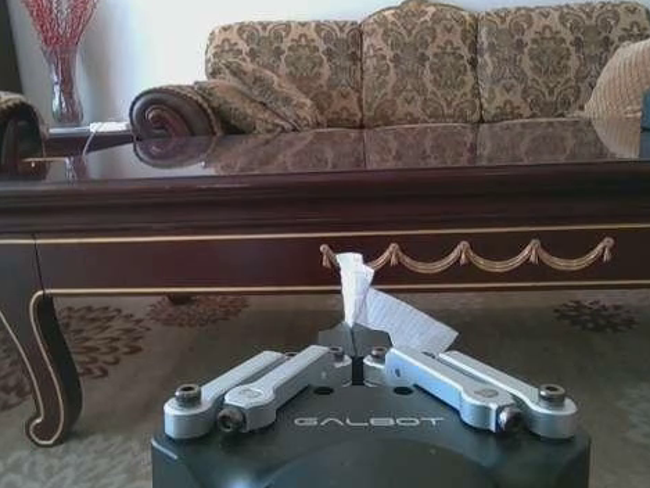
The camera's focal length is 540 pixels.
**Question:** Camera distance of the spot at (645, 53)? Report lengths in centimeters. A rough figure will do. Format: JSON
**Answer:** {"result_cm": 203}

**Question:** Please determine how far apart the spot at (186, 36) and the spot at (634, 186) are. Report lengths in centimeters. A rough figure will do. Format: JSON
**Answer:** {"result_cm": 252}

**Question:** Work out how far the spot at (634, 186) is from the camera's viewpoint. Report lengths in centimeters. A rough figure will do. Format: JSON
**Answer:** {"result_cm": 79}

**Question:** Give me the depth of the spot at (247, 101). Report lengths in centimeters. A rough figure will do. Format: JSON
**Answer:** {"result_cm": 207}

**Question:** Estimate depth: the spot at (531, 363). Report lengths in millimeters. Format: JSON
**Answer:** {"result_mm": 1239}

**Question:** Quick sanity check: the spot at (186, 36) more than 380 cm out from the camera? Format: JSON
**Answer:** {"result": false}

